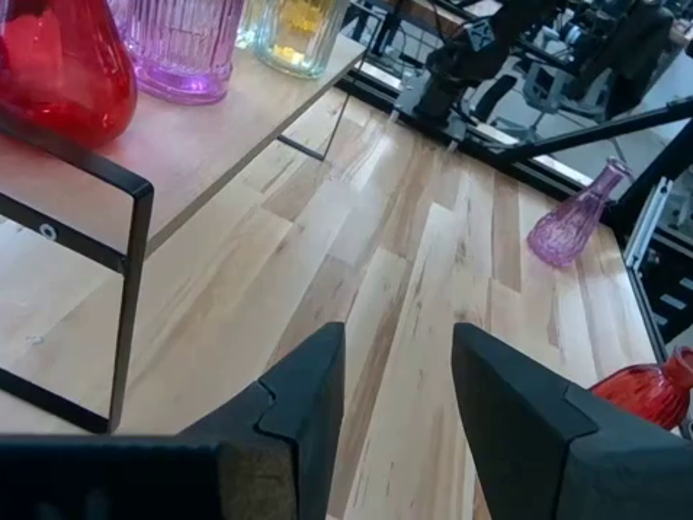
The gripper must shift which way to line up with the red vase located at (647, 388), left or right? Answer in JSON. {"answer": "right"}
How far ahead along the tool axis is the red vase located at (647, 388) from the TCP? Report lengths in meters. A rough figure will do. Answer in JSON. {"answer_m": 0.24}
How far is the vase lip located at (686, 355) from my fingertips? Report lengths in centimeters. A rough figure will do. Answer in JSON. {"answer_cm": 38}
